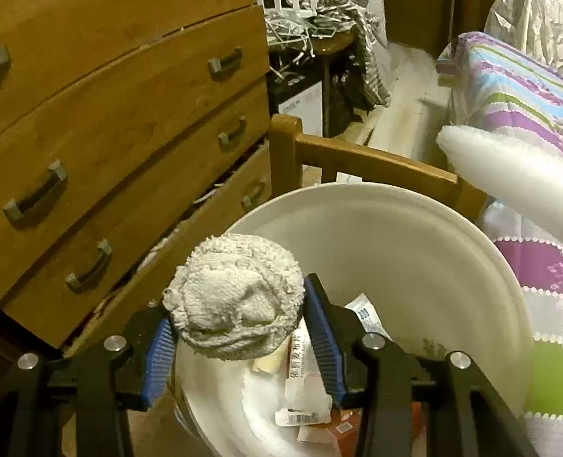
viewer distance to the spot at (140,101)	40.3 centimeters
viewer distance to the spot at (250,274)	9.6 centimeters
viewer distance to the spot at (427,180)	27.6 centimeters
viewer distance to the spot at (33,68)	23.1 centimeters
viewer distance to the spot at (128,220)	48.4 centimeters
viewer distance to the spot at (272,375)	30.5 centimeters
